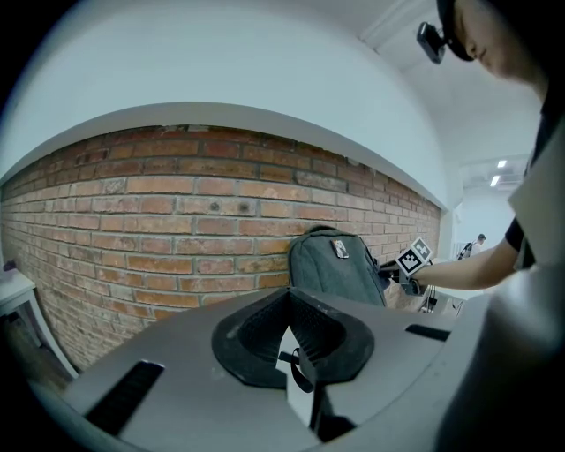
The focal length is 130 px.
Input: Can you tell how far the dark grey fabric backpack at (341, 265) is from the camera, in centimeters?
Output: Approximately 34.2 centimeters.
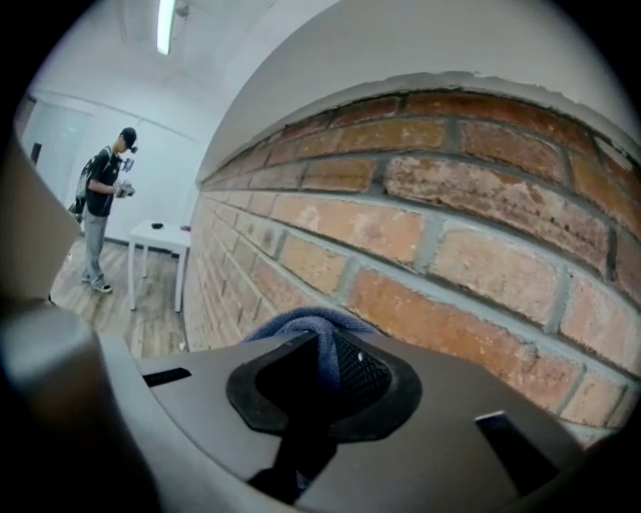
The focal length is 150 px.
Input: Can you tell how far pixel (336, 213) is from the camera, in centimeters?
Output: Approximately 16.7 centimeters.
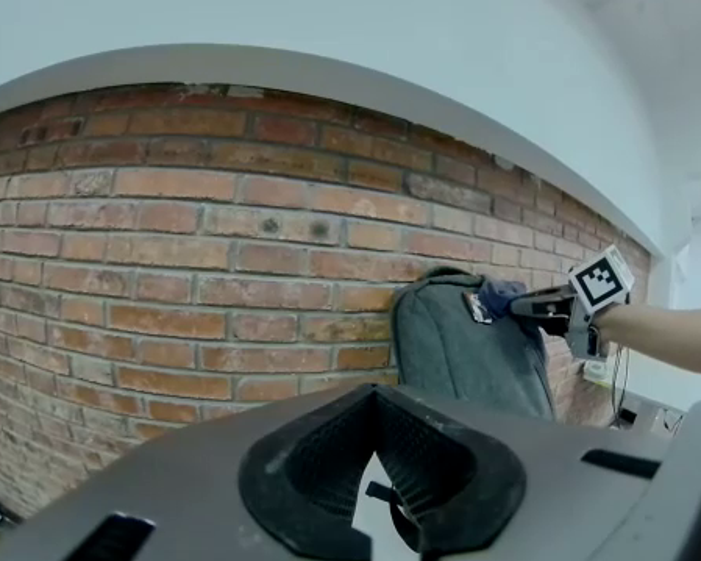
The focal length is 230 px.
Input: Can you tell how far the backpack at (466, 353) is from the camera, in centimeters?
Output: Approximately 31.0 centimeters.
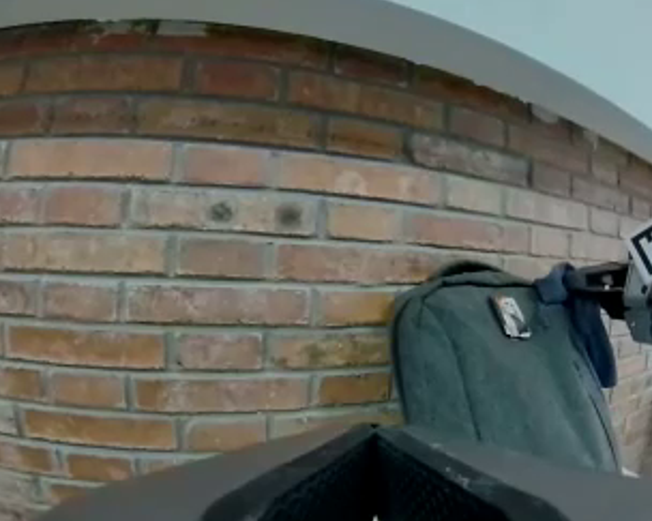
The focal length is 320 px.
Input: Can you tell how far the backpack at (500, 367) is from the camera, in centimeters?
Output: Approximately 30.9 centimeters.
